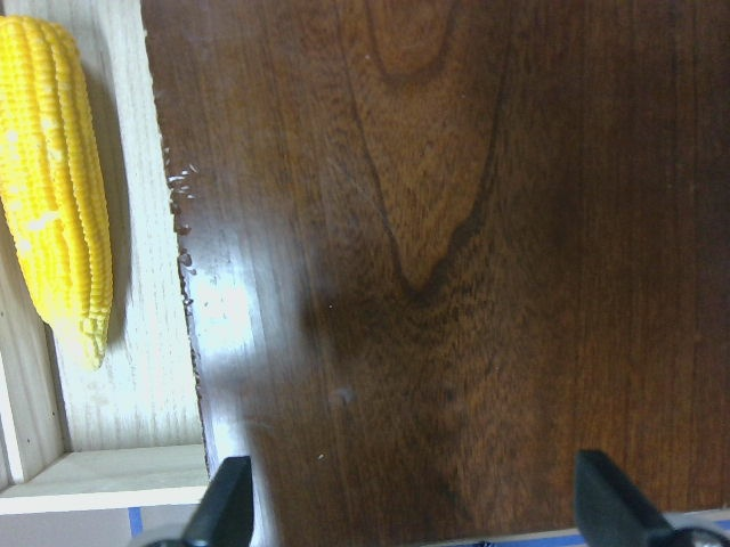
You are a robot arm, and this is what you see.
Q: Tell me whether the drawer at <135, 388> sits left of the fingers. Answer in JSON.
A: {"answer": true}
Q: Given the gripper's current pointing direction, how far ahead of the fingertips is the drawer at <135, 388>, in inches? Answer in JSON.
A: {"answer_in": 5.8}
